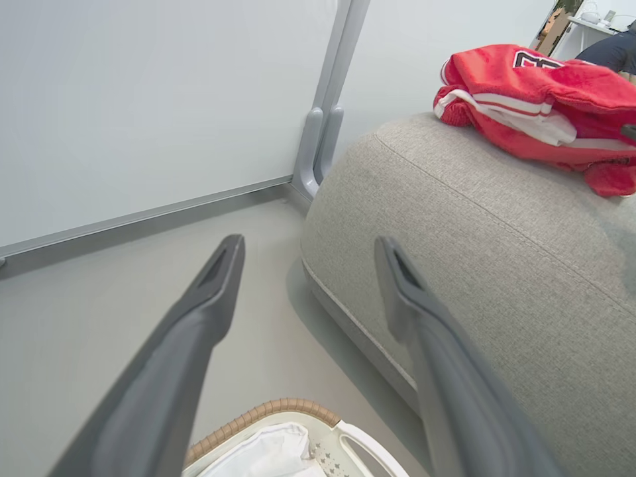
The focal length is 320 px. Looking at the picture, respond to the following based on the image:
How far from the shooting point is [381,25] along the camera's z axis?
65.4 cm

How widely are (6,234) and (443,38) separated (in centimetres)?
97.9

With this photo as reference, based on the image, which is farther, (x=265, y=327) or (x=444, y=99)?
(x=265, y=327)

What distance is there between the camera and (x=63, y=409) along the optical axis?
0.36 m

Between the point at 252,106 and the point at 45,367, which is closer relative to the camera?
the point at 45,367

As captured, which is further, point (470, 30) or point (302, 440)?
point (470, 30)

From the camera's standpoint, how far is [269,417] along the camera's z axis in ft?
1.02

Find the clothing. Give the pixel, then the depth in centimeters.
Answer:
[546, 105], 31.8 centimeters

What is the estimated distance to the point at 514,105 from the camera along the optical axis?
1.128ft

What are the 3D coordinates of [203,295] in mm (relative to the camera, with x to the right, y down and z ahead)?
(-30, 15, 84)

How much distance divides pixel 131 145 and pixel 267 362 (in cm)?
39.1

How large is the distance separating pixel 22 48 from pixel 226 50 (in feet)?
0.83

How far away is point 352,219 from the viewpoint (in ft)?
1.33

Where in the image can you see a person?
(631, 46)

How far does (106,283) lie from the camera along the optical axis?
0.51m

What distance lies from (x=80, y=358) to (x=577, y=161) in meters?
0.65

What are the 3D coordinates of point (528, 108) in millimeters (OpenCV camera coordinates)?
(214, -132, 333)

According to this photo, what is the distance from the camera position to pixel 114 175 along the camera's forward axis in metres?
0.48

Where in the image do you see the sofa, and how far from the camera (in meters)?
(506,279), 0.303 meters

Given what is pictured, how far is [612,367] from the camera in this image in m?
0.26
